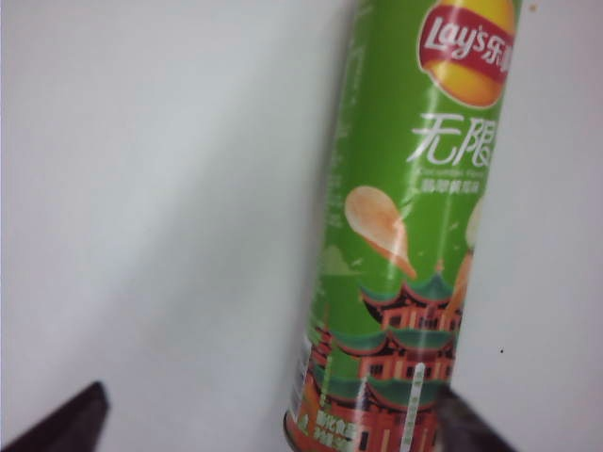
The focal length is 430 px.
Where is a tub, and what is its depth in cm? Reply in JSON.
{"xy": [405, 235], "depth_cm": 14.8}
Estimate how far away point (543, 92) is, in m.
0.216
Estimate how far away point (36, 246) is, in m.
0.218
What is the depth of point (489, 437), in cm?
8.0
